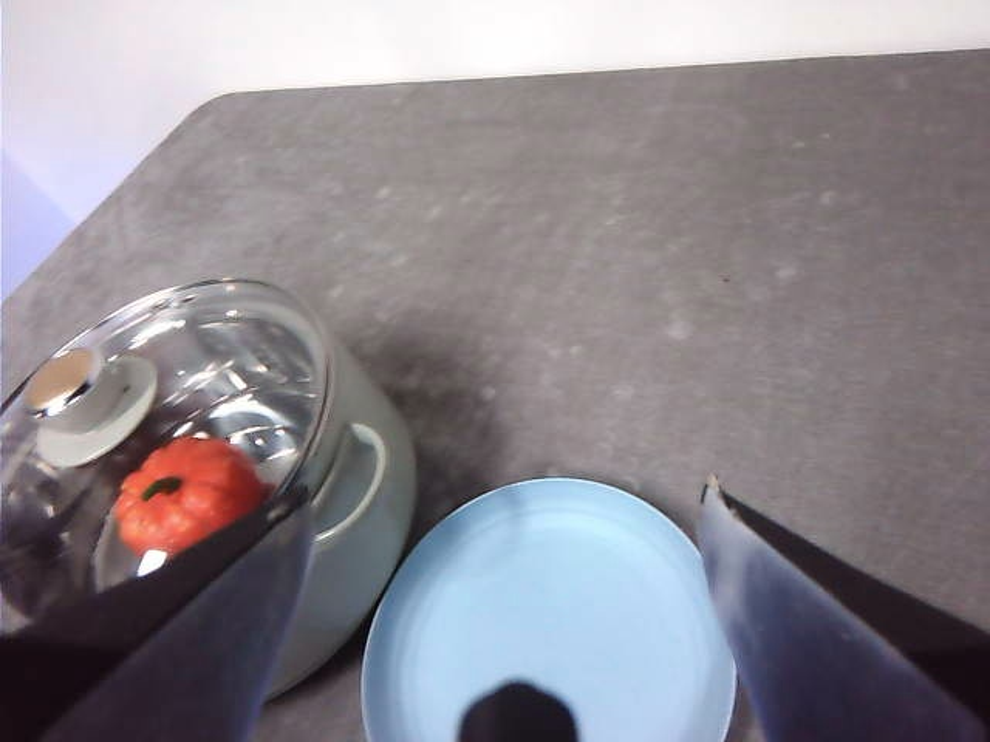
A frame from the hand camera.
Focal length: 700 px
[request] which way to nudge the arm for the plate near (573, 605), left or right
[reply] For the plate near (573, 605), it's right.
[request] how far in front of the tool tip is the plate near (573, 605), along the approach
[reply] Approx. 209 mm.
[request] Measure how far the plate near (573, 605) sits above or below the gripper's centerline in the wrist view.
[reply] Go 199 mm down.
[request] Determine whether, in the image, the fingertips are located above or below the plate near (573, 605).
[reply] In the image, the fingertips are above the plate near (573, 605).
